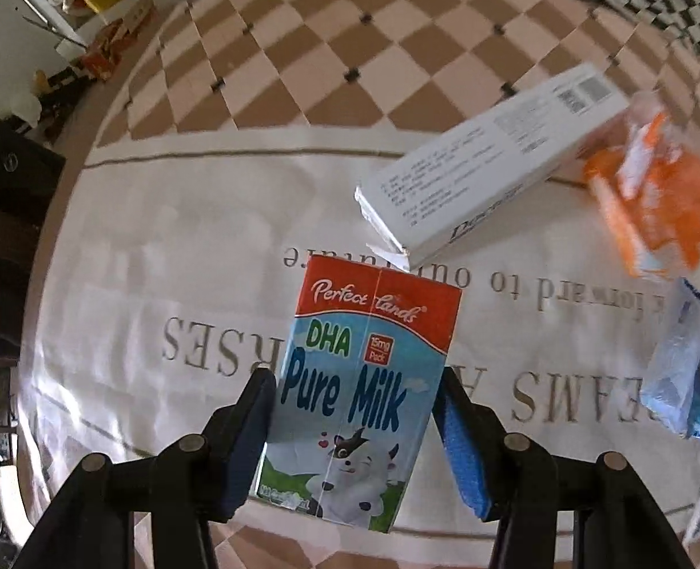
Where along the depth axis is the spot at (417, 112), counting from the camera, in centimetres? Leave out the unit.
23.1

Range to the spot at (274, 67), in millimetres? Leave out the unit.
263

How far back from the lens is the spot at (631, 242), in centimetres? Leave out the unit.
17.6

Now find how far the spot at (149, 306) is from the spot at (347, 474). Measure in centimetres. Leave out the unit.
20.5

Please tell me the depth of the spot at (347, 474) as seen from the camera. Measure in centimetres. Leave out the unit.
9.7

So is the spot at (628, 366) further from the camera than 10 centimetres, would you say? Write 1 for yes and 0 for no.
1

